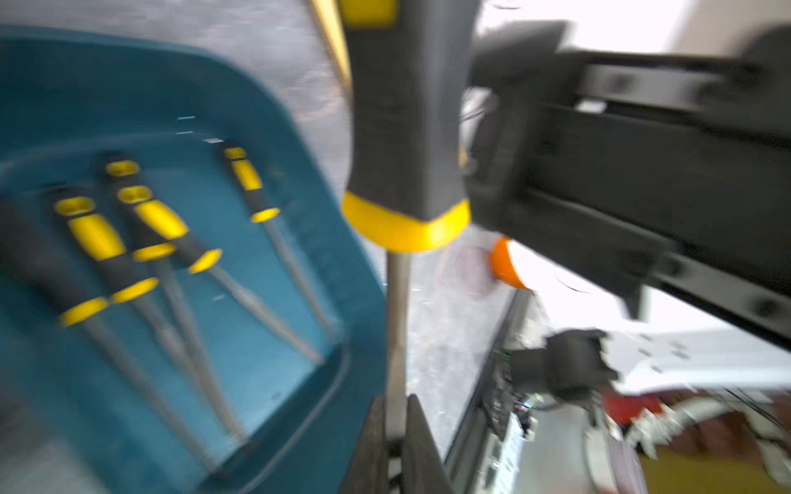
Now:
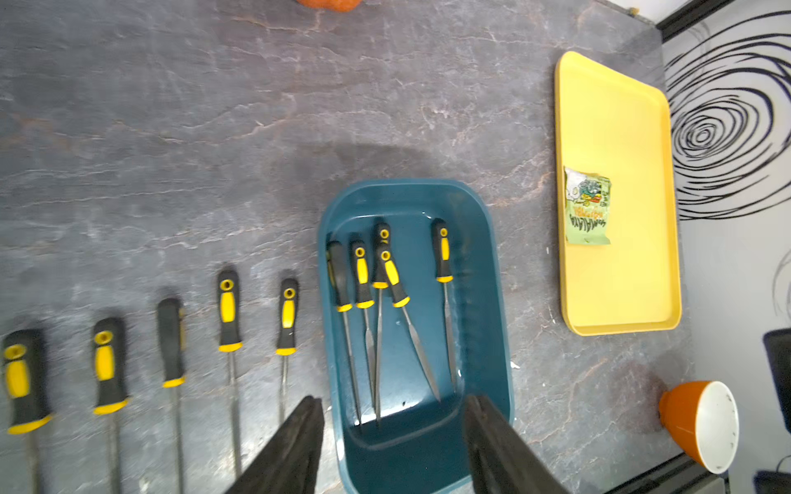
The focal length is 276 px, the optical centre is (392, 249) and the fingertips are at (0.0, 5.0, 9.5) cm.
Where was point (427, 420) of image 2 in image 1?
[318, 394]
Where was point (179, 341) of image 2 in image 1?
out of view
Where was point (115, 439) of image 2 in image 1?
out of view
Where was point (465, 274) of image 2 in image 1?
[290, 199]
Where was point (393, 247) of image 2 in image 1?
[154, 183]
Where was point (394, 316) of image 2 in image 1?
[205, 289]
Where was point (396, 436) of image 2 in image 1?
[285, 441]
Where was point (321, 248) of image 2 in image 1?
out of view
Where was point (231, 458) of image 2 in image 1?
out of view
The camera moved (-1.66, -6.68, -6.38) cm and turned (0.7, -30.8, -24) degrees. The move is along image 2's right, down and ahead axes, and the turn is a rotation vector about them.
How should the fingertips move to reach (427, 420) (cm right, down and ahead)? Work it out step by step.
In image 1: (318, 394)
Lens distortion: small, but non-square pixels can throw off triangulation
Depth by eye ≈ 28.9 cm
Right of the camera ≈ 3.6 cm
Down from the camera ≈ 16.8 cm
Offset = (right, down, depth) − fingertips = (3.6, 16.8, 28.9) − (0.0, 5.0, 9.5) = (3.6, 11.8, 19.4) cm
Is that point where the fingertips would close? no
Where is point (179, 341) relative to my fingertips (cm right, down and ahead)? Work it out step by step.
In image 1: out of view, so can't triangulate
Depth by eye ≈ 21.1 cm
Right of the camera ≈ -16.3 cm
Down from the camera ≈ 6.5 cm
Offset = (right, down, depth) − fingertips = (-16.3, 6.5, 21.1) − (0.0, 5.0, 9.5) = (-16.3, 1.5, 11.6) cm
Is that point where the fingertips would close? no
